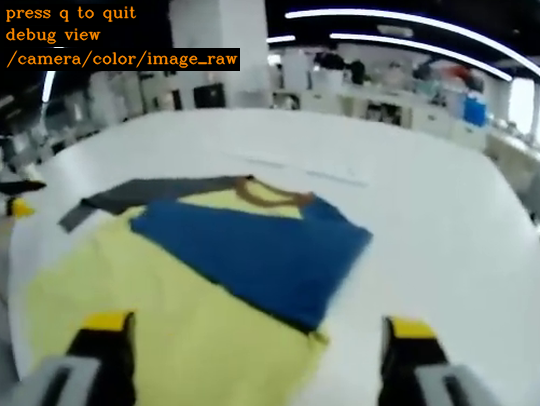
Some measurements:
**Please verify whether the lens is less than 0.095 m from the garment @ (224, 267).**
no

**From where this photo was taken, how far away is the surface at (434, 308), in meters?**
Around 0.166 m.

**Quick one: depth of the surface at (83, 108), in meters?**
Its depth is about 3.788 m.

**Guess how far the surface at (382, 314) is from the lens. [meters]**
It's about 0.173 m away.

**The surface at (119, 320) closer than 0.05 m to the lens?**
no

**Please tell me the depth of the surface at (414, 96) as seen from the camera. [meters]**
Maybe 3.995 m.

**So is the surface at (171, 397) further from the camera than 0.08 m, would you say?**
yes

